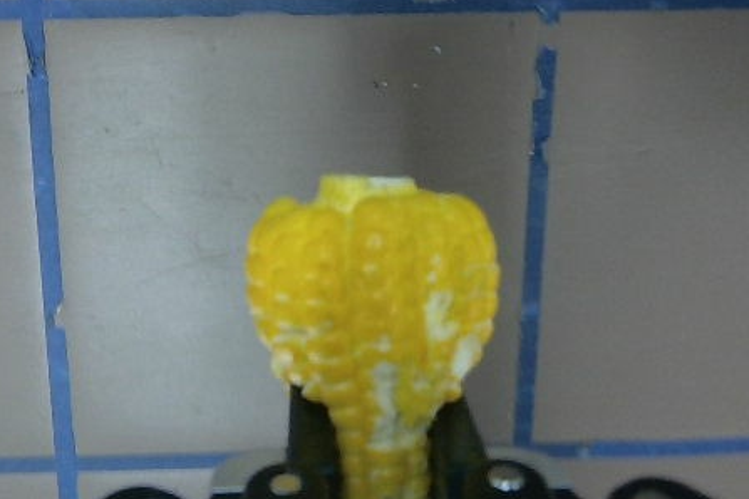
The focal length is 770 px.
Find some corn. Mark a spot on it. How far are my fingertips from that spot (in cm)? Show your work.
Where the fingertips would meet: at (371, 417), depth ≈ 16.0 cm
Corn: at (376, 278), depth ≈ 13.9 cm
Forward = object depth − fingertip depth = 13.9 − 16.0 = -2.1 cm
Right of the fingertips ≈ -0.1 cm
Down from the fingertips ≈ -3.3 cm
Straight-line distance = √(forward² + right² + down²) = √((-2.1)² + (-0.1)² + (-3.3)²) = 3.9 cm
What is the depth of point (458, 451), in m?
0.132
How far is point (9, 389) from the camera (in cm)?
43.6
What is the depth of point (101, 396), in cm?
43.9
